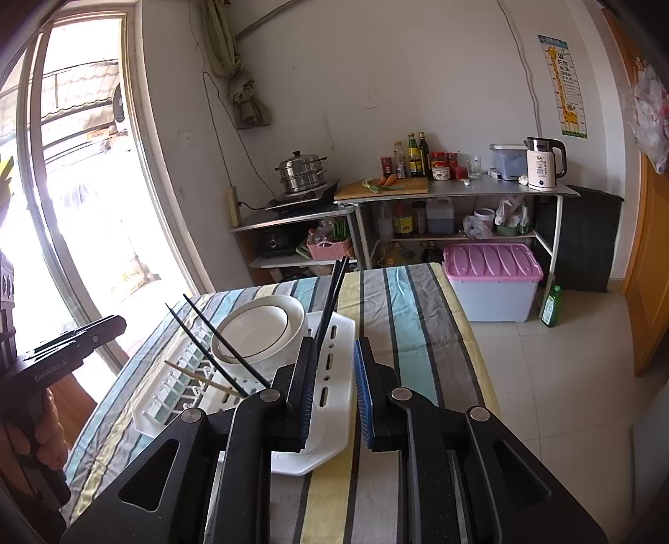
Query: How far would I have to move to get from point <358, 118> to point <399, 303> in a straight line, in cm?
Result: Going straight from point <358, 118> to point <399, 303> covers 131.1 cm.
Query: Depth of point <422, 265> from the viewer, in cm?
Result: The camera sees point <422, 265> at a depth of 55.6 cm.
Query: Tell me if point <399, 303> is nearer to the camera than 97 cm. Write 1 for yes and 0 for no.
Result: 1
